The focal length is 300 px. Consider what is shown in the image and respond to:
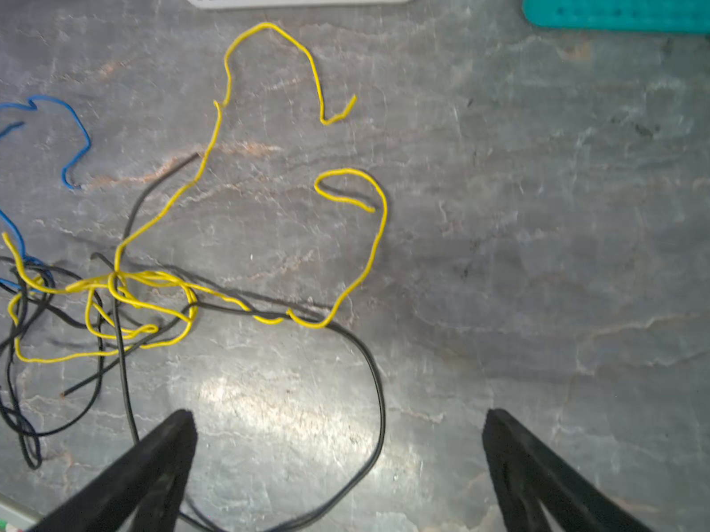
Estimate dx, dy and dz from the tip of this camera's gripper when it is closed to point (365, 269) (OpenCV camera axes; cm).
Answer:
(1.3, -4.5, 9.8)

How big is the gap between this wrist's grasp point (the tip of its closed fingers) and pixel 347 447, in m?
0.12

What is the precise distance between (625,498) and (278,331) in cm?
22.7

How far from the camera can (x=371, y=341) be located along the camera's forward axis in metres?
0.21

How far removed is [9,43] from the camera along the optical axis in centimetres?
27.0

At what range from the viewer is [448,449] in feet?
0.64

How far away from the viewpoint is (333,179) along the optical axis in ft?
0.72

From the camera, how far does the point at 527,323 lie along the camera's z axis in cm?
19.8

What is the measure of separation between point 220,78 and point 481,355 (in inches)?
11.07

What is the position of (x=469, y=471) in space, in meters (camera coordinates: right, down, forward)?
(0.070, 0.119, 0.193)

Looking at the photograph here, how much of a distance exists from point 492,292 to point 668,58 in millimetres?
186

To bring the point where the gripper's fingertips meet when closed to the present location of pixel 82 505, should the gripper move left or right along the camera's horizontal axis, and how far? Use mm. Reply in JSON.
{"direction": "left", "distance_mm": 49}

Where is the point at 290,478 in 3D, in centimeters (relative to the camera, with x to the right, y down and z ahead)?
(-4.4, 13.4, 20.4)

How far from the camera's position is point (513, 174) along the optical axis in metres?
0.21

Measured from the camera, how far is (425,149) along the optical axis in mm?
215

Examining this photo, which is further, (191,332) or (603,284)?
(191,332)

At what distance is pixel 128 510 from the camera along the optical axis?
0.233 ft

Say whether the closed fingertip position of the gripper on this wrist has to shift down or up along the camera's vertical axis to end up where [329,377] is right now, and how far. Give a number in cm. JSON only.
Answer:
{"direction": "down", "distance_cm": 2.4}

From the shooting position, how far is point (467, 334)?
20.1 centimetres

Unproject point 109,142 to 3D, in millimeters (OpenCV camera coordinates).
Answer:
(-214, -101, 246)

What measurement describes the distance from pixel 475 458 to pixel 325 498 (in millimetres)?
99

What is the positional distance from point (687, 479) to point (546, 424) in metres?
0.07

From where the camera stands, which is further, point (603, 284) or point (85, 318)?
point (85, 318)

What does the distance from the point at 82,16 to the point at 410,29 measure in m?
0.31
